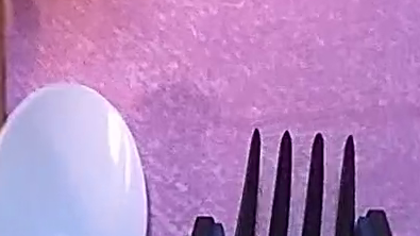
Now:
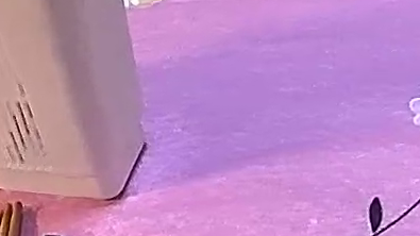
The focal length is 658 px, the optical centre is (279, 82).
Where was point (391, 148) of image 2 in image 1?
out of view
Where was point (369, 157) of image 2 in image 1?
out of view
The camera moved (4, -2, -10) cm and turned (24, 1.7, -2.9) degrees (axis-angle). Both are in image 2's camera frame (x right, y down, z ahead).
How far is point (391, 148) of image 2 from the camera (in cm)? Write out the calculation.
In image 1: out of view, so can't triangulate
Depth ≈ 31.1 cm
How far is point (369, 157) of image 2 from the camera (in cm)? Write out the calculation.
In image 1: out of view, so can't triangulate
Depth ≈ 30.5 cm
